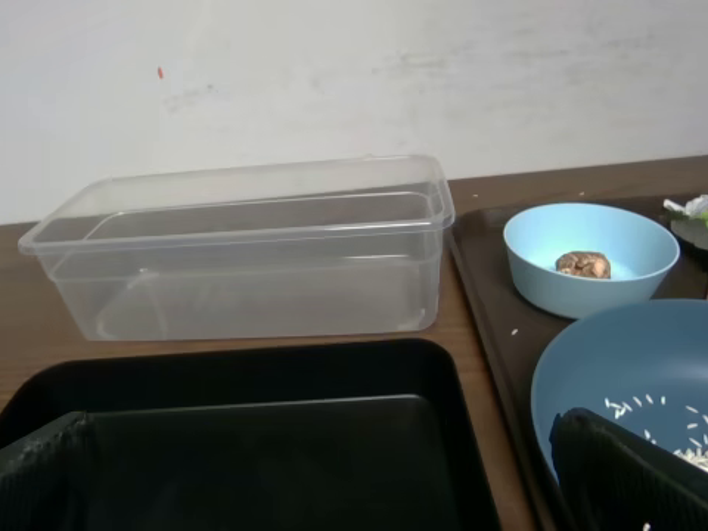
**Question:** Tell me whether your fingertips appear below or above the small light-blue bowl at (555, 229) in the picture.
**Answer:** The fingertips appear below the small light-blue bowl at (555, 229) in the picture.

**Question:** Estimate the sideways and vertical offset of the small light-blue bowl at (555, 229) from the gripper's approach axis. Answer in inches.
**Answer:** Move 7.6 in to the right and 3.1 in down.

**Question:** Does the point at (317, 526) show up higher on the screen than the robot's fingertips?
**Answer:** No.

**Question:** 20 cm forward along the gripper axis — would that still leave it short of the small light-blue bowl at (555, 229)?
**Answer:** Yes.

